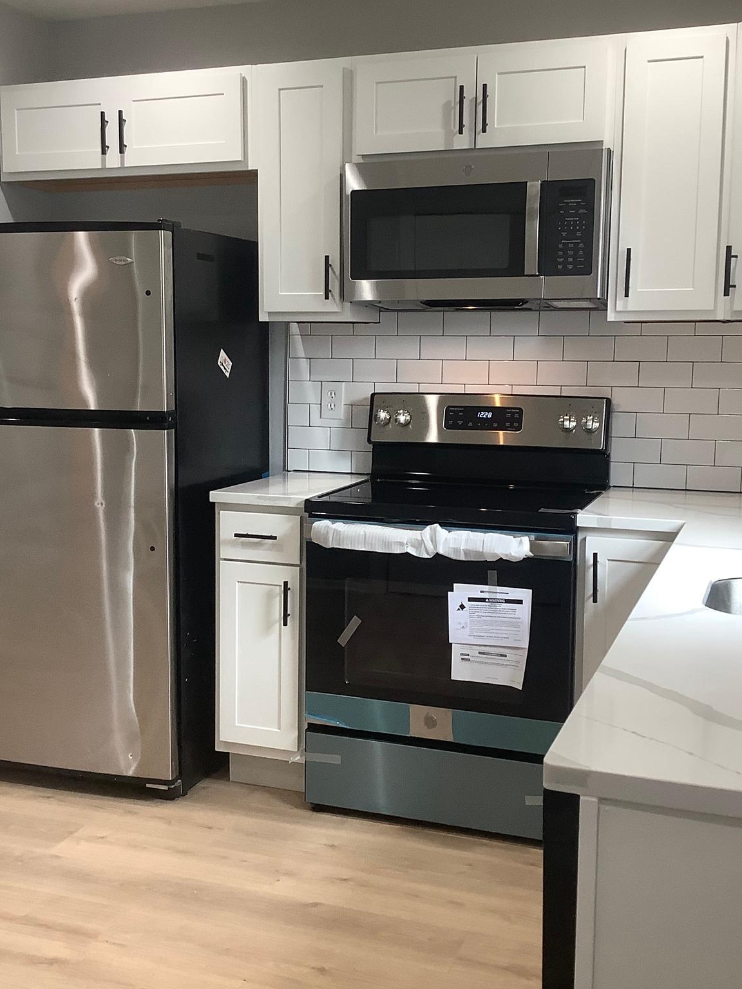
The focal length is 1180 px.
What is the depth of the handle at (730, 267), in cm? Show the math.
Endpoints: (730, 245), (727, 296)
Real size ≈ 13.7 cm
Size in the image = √((730 − 727)² + (296 − 245)²) = 51 px
Depth = focal length × real size / size in the image = 1180 × 13.7 / 51 = 317.0 cm
